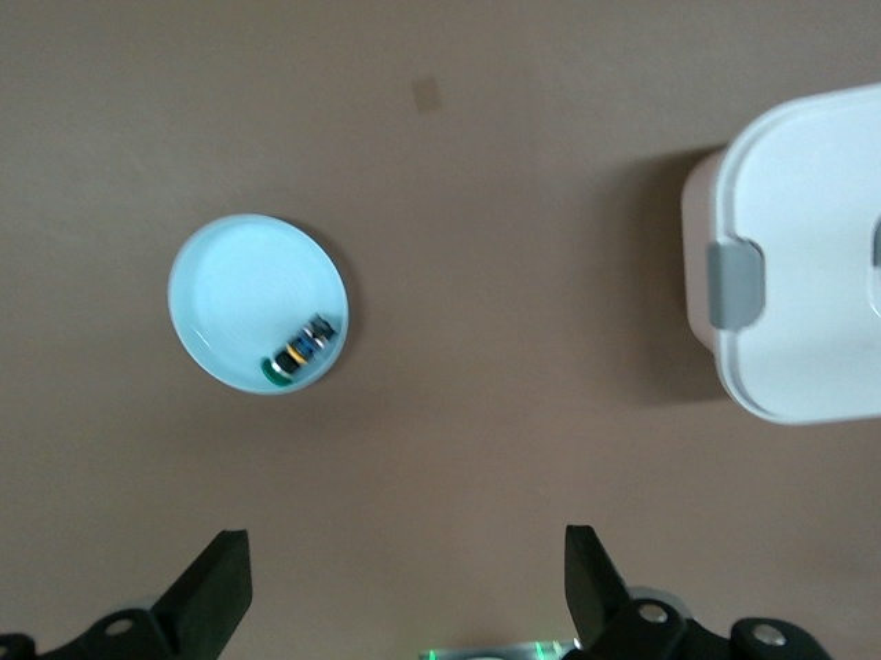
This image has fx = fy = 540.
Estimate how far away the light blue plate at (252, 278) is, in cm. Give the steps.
Physical size ≈ 19.1 cm
Edges: (191, 237), (326, 371)
Size in the image = √((326 − 191)² + (371 − 237)²) = 190 px
Distance = focal length × physical size ÷ size in the image = 540 × 19.1 ÷ 190 = 54.3 cm
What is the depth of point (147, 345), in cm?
58.1
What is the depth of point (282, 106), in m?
0.512
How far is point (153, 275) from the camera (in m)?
0.561
